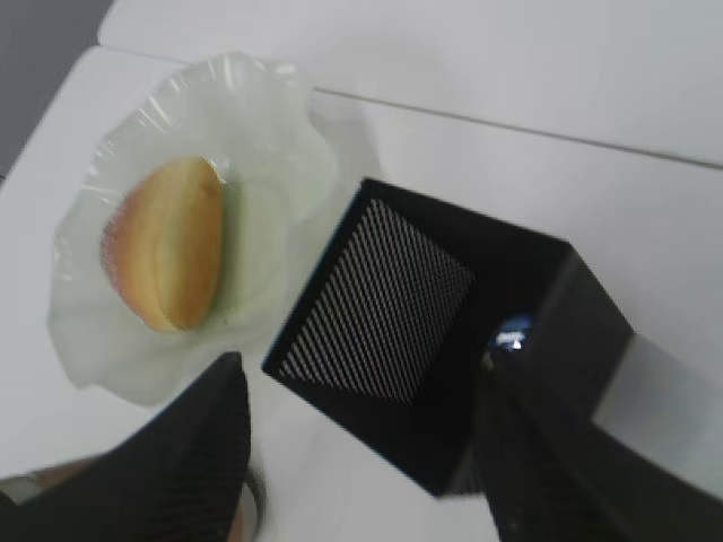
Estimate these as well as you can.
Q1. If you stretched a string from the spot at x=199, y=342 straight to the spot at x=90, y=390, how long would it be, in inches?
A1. 4.8 inches.

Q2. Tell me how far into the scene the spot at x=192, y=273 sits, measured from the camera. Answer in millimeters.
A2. 318 millimeters.

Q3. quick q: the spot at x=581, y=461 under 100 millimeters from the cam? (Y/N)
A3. Y.

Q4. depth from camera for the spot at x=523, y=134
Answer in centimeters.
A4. 27.6 centimeters.

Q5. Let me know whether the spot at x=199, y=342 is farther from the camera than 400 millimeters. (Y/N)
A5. N.

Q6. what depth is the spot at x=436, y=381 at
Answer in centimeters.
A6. 24.9 centimeters.

